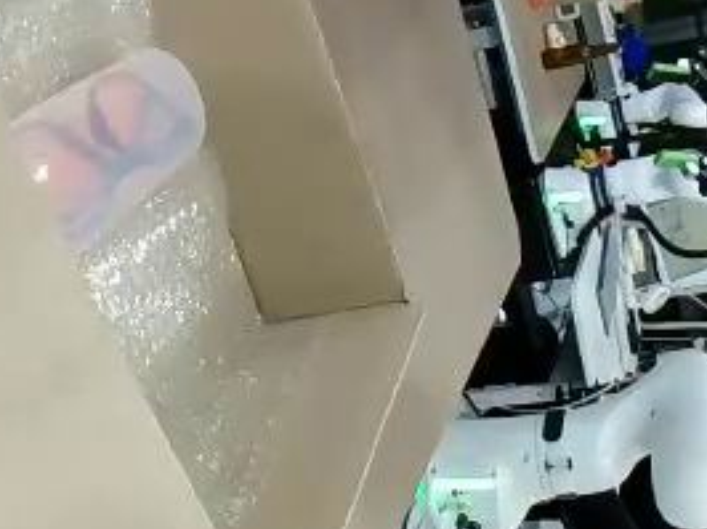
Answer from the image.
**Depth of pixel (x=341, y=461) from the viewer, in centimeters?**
About 43.3 cm.

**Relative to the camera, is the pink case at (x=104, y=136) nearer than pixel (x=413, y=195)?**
yep

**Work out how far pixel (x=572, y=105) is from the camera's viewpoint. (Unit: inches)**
Maybe 118.0 in.

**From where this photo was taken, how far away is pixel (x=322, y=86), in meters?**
It's about 0.504 m away.

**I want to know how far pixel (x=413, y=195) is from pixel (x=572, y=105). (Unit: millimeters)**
That's roughly 2272 mm.

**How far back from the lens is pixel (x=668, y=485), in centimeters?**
Around 108.3 cm.

